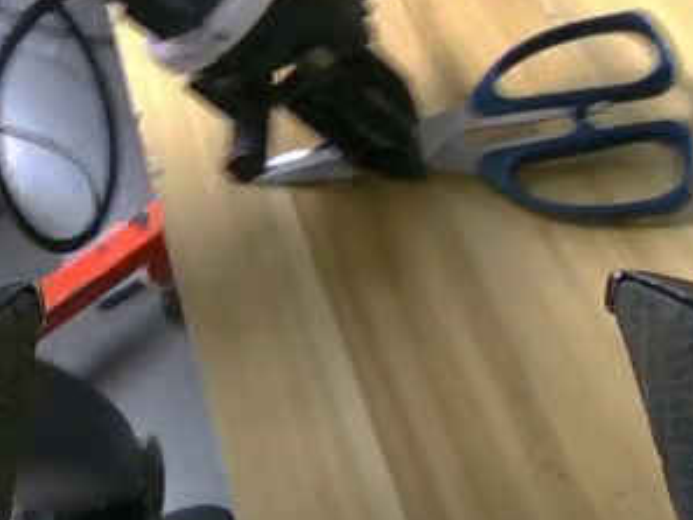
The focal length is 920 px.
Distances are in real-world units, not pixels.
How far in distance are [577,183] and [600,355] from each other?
74 mm

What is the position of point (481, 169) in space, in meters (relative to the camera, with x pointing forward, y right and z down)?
(0.379, 0.053, -0.037)

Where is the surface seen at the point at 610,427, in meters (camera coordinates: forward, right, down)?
(0.330, 0.089, 0.057)

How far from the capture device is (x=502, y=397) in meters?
0.338

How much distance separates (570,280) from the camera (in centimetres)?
35.8

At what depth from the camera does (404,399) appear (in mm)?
340

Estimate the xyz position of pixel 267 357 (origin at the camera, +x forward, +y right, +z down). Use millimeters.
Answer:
(351, -31, 37)

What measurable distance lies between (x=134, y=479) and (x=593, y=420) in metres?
0.339

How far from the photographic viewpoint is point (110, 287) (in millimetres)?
873

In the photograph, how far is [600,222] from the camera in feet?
1.213

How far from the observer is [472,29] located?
0.423m

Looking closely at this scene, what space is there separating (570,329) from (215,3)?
17.2 centimetres

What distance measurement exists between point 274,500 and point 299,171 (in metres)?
0.132

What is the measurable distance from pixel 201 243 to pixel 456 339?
4.31 inches

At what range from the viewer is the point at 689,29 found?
41.5 centimetres

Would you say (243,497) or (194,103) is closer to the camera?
(243,497)

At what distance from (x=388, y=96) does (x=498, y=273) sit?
0.079 m

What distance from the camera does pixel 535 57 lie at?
41.3 cm

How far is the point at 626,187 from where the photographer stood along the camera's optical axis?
0.376m
